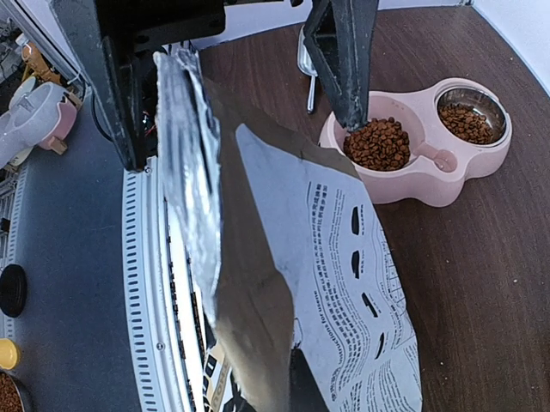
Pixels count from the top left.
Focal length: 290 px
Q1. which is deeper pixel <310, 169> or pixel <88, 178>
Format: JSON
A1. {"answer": "pixel <88, 178>"}

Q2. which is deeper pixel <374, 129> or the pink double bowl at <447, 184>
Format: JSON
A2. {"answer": "pixel <374, 129>"}

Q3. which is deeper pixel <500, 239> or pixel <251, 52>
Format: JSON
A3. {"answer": "pixel <251, 52>"}

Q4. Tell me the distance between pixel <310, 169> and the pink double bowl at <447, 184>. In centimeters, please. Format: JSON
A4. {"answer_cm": 25.5}

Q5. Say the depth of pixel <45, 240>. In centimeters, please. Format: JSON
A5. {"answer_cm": 43.7}

